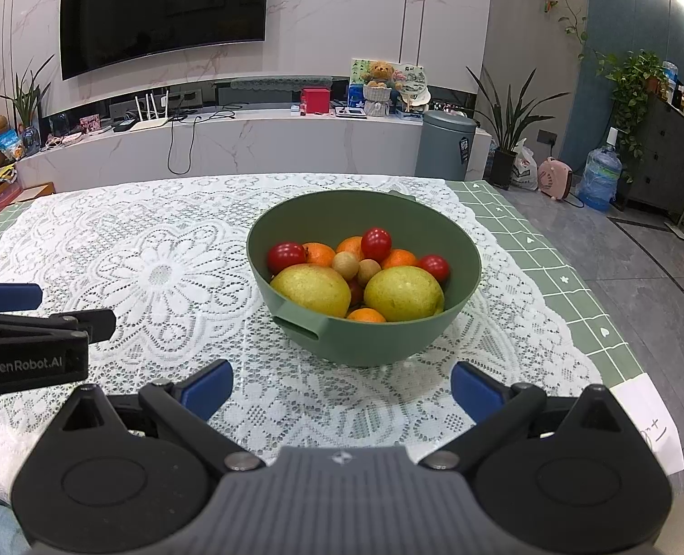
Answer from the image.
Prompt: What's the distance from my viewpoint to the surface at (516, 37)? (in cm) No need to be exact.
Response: The surface at (516, 37) sits about 142 cm away.

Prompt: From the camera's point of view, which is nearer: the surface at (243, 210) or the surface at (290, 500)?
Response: That would be the surface at (290, 500).

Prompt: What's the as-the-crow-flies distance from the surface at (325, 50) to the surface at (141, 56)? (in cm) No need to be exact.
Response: The distance is about 96 cm.

